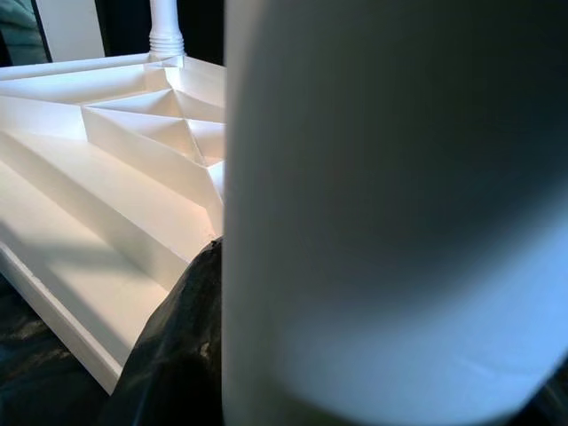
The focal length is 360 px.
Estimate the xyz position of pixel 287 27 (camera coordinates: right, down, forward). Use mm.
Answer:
(0, -22, 44)

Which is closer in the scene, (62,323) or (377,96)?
(377,96)

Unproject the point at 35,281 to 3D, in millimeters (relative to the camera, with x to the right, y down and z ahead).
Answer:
(-115, 34, 165)

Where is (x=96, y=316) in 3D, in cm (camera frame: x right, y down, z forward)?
(-8.0, 4.6, 15.1)

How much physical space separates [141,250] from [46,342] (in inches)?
2.17

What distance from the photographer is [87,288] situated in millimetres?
163

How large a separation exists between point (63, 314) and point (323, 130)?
0.156 m

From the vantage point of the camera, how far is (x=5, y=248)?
7.07 inches

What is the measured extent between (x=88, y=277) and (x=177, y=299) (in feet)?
0.415

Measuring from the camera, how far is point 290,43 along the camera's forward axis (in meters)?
0.044

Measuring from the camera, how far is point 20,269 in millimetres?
170

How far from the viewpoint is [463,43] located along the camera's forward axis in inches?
1.62

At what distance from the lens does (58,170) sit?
225 millimetres

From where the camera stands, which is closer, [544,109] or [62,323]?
[544,109]

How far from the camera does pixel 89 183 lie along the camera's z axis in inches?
9.09

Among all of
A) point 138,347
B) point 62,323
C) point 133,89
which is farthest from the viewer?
point 133,89

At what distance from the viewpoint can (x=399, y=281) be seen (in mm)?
52

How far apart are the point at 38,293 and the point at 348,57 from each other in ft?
0.583

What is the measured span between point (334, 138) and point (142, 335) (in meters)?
0.051

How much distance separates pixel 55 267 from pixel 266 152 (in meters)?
0.165

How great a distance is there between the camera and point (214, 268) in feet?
0.239

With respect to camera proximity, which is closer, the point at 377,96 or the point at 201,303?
the point at 377,96

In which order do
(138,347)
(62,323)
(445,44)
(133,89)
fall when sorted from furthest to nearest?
(133,89)
(62,323)
(138,347)
(445,44)
